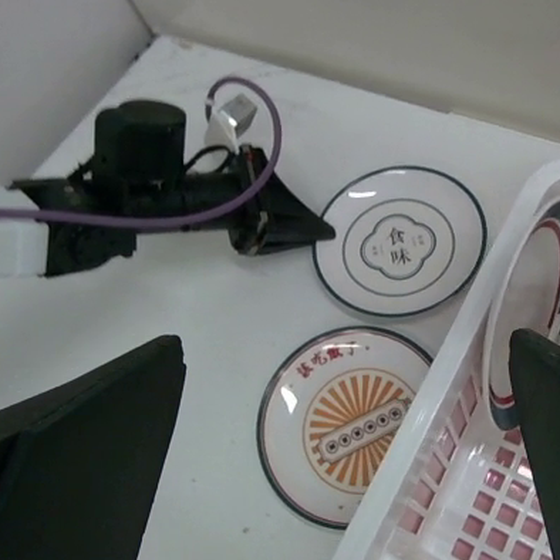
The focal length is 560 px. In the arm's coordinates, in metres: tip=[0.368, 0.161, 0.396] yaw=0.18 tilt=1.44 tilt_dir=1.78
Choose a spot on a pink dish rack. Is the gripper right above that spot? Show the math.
Pink dish rack: pixel (445, 530)
Spot straight below the gripper: (442, 527)
Gap right in the picture: about 0.002 m
Gap up in the picture: about -0.002 m
Picture right, in the arm's axes = (cos(yaw), sin(yaw)) = (cos(0.18), sin(0.18)) = (0.984, 0.179)
Picture up, in the arm's axes = (-sin(yaw), cos(yaw)) = (-0.179, 0.984)
Move = gap right * picture right + gap up * picture up = 0.002 * (0.984, 0.179) + (-0.002) * (-0.179, 0.984) = (0.002, -0.002) m
Target = tip + move = (0.368, 0.161) + (0.002, -0.002) = (0.370, 0.159) m
Distance to move = sqrt(0.002^2 + (-0.002)^2) = 0.003 m
Lined up (within 0.02 m)? 0.003 < 0.02, so yes
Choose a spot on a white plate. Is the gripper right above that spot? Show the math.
White plate: pixel (408, 246)
Spot straight below the gripper: (442, 527)
Gap right in the picture: about -0.014 m
Gap up in the picture: about 0.268 m
Picture right, in the arm's axes = (cos(yaw), sin(yaw)) = (cos(0.18), sin(0.18)) = (0.984, 0.179)
Picture up, in the arm's axes = (-sin(yaw), cos(yaw)) = (-0.179, 0.984)
Move = gap right * picture right + gap up * picture up = -0.014 * (0.984, 0.179) + 0.268 * (-0.179, 0.984) = (-0.062, 0.261) m
Target = tip + move = (0.368, 0.161) + (-0.062, 0.261) = (0.306, 0.422) m
Distance to move = sqrt((-0.062)^2 + 0.261^2) = 0.268 m
Lined up (within 0.02 m)? 0.268 >= 0.02, so no
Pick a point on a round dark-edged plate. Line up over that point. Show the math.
Round dark-edged plate: pixel (537, 292)
Spot straight below the gripper: (442, 527)
Gap right in the picture: about 0.091 m
Gap up in the picture: about 0.151 m
Picture right, in the arm's axes = (cos(yaw), sin(yaw)) = (cos(0.18), sin(0.18)) = (0.984, 0.179)
Picture up, in the arm's axes = (-sin(yaw), cos(yaw)) = (-0.179, 0.984)
Move = gap right * picture right + gap up * picture up = 0.091 * (0.984, 0.179) + 0.151 * (-0.179, 0.984) = (0.063, 0.165) m
Target = tip + move = (0.368, 0.161) + (0.063, 0.165) = (0.431, 0.326) m
Distance to move = sqrt(0.063^2 + 0.165^2) = 0.177 m
Lined up before the move (within 0.02 m)? 0.177 >= 0.02, so no
